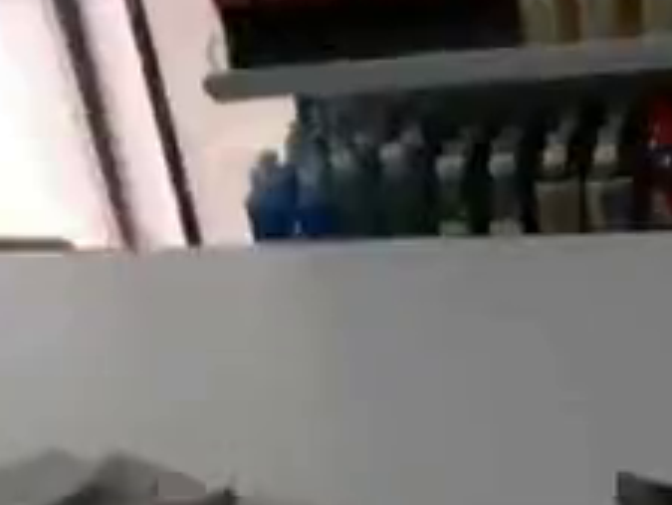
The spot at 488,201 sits 1.375 metres from the camera.
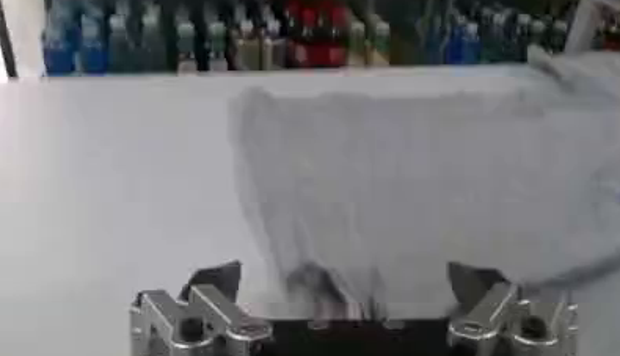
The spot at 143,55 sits 1.208 metres from the camera.
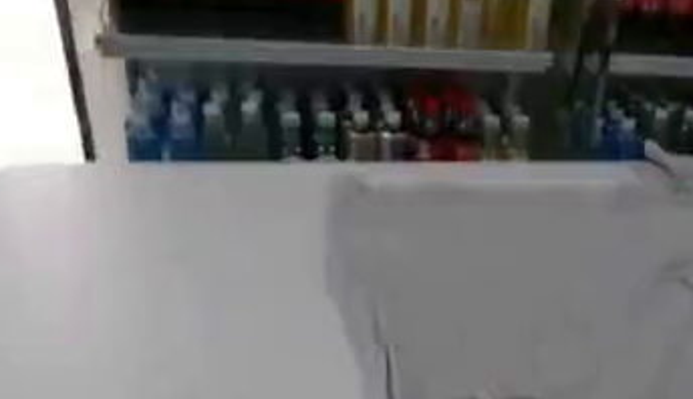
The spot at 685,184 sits 0.644 metres from the camera.
